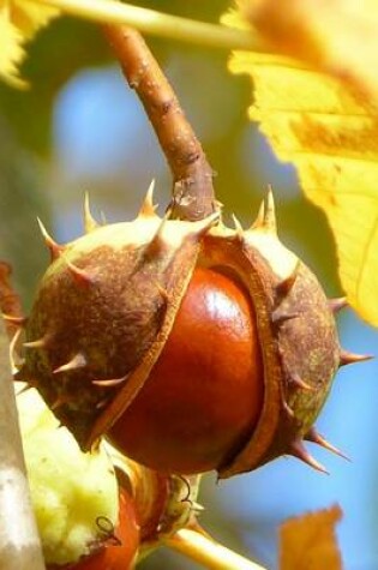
The scene depth at the chestnut seed at (199, 383) is 14.4 in.
The scene depth at point (363, 171) is 14.8 in.
The distance from the camera to the thorn tip at (51, 243) is 14.5 in.
Point (141, 277) appears at a camera distance of 14.5 in.
The distance from the camera to the brown stem is 15.0 in.
The horse chestnut at (184, 341) sits 14.5 in from the camera.
The distance from the camera to point (245, 315) is 14.8 in.
